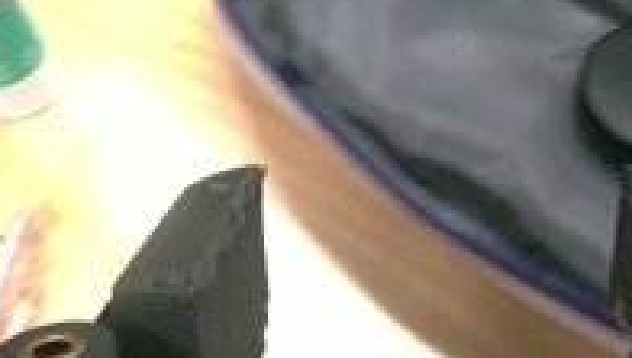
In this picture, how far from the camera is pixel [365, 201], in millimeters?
193 millimeters.
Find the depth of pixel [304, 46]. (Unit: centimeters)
20 centimeters.
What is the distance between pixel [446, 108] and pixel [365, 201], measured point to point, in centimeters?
3 centimeters.
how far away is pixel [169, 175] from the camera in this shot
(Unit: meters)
0.20 meters.
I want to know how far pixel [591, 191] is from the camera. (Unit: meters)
0.18 meters.
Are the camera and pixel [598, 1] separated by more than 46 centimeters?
No.
